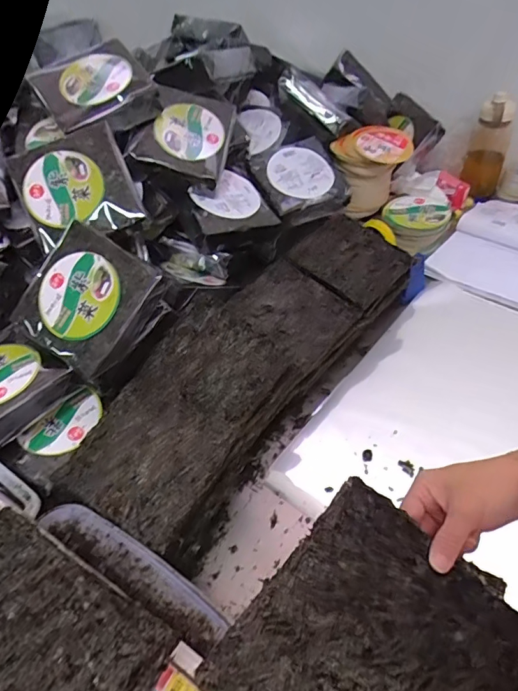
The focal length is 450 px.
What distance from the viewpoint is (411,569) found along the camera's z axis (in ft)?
1.17

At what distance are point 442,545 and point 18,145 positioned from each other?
3.311 ft

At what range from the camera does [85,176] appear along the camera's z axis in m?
0.81

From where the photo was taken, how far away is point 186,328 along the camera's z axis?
744 millimetres

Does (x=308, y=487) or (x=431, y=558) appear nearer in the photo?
(x=431, y=558)

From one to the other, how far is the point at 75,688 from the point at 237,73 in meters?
1.18

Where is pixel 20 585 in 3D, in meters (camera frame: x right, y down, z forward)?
(-0.181, 0.182, 0.342)

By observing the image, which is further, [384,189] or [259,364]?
[384,189]

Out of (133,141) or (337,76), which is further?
(337,76)

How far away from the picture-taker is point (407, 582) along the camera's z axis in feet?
1.15

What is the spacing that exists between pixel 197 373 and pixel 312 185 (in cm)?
58.2

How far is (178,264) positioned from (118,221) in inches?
8.22

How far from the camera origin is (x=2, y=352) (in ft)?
2.49

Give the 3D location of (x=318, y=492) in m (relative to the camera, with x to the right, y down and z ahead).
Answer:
(0.093, 0.230, 0.705)

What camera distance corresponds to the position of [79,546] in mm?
508

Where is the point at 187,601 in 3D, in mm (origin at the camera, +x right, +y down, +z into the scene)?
(-74, 266, 470)

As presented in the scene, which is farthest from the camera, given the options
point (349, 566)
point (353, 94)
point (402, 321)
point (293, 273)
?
point (353, 94)

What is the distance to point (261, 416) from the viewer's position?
710 mm

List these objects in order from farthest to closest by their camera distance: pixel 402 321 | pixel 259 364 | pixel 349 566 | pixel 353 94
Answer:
pixel 353 94
pixel 402 321
pixel 259 364
pixel 349 566

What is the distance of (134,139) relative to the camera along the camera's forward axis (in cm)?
88.9

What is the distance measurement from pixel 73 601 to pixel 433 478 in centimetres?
30.5

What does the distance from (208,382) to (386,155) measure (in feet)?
2.53

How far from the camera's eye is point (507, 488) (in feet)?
1.22
